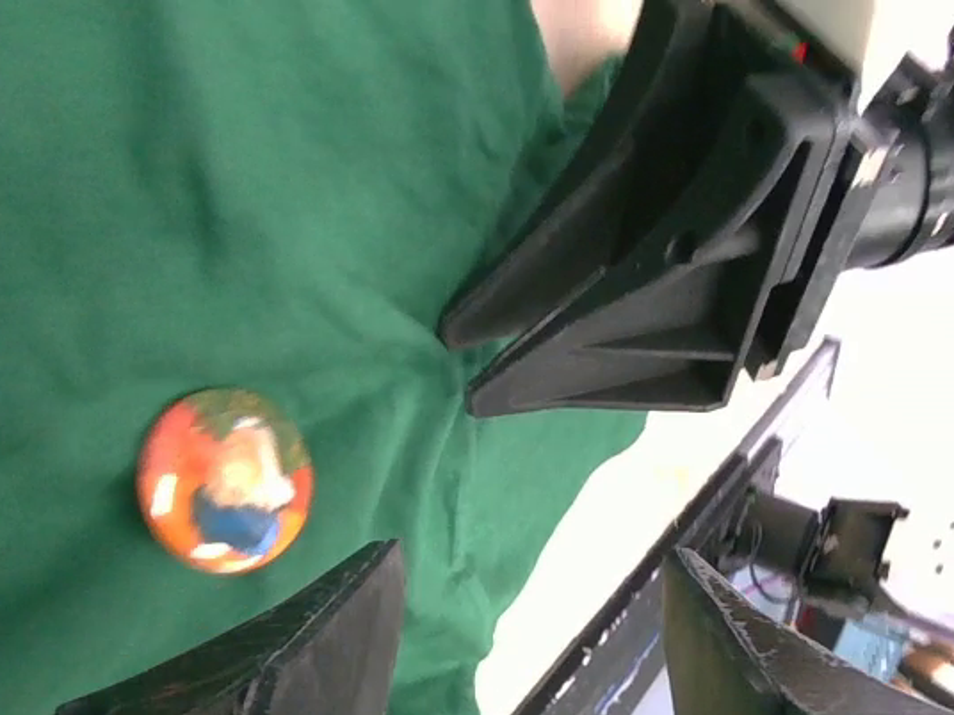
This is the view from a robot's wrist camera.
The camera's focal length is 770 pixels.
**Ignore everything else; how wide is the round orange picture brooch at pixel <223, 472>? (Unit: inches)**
To grasp the round orange picture brooch at pixel <223, 472>, the gripper must open about 1.7 inches.

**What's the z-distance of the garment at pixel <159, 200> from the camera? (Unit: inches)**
Looking through the camera, the garment at pixel <159, 200> is about 6.1 inches away.

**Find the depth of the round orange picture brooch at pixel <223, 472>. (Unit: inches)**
By my estimate, the round orange picture brooch at pixel <223, 472> is 7.1 inches from the camera.

